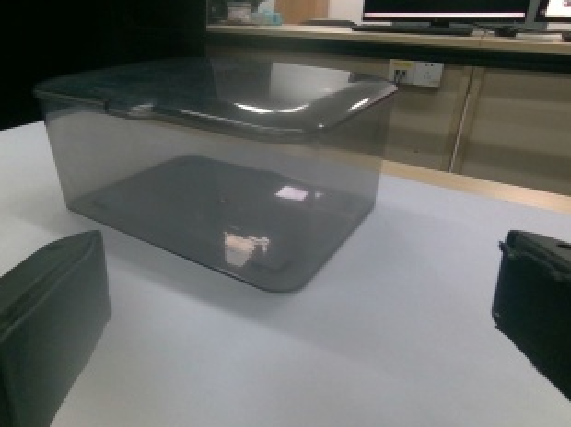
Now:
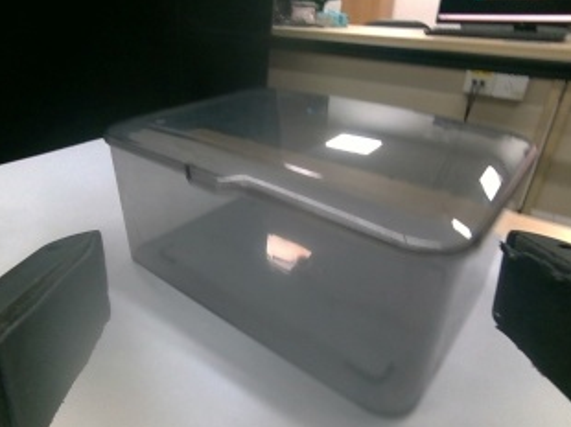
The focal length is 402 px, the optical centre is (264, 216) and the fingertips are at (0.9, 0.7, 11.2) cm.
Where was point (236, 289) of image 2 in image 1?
[160, 216]
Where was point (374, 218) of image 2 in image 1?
[254, 120]
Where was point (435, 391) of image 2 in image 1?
[325, 276]
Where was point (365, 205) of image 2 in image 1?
[250, 114]
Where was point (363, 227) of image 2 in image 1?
[242, 126]
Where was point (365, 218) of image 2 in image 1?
[247, 121]
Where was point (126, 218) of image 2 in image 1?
[60, 169]
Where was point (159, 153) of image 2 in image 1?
[80, 95]
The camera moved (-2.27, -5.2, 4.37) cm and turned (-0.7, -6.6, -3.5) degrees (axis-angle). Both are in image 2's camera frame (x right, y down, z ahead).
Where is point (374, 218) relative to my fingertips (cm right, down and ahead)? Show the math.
In image 1: (254, 120)
Lens distortion: small
Corrected for the turn = (254, 120) rotated by (0.7, 6.6, 3.5) degrees = (307, 115)
Disparity in y = 115 - 218 = -103 px
Pixels from centre = 115 - 216 = -101 px
Depth = (focal length * move down - pixels from centre * move ahead) / disparity = (402 * (-5.2) - (-101) * 4.37) / (-103) = (-2090.4 - (-441.37)) / (-103) = -1649.03 / (-103) = 16.0 cm
Right of the camera = (x - centre x) * depth / focal length = (374 - 264) * 16.0 / 402 = 4.4 cm
Down from the camera = (y - centre y) * depth / focal length = (218 - 216) * 16.0 / 402 = 0.1 cm
Offset = (right, down, depth) - fingertips = (4.4, 0.1, 16.0) - (0.9, 0.7, 11.2) = (3.5, -0.6, 4.8) cm
Between the fingers? no
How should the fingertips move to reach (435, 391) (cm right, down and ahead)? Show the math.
In image 1: (325, 276)
Lens distortion: small
Corrected for the turn = (325, 276) rotated by (0.7, 6.6, 3.5) degrees = (369, 277)
Disparity in y = 277 - 391 = -114 px
Pixels from centre = 277 - 216 = 61 px
Depth = (focal length * move down - pixels from centre * move ahead) / disparity = (402 * (-5.2) - 61 * 4.37) / (-114) = (-2090.4 - 266.57) / (-114) = -2356.97 / (-114) = 20.7 cm
Right of the camera = (x - centre x) * depth / focal length = (435 - 264) * 20.7 / 402 = 8.8 cm
Down from the camera = (y - centre y) * depth / focal length = (391 - 216) * 20.7 / 402 = 9.0 cm
Offset = (right, down, depth) - fingertips = (8.8, 9.0, 20.7) - (0.9, 0.7, 11.2) = (7.9, 8.3, 9.5) cm
Between the fingers? no
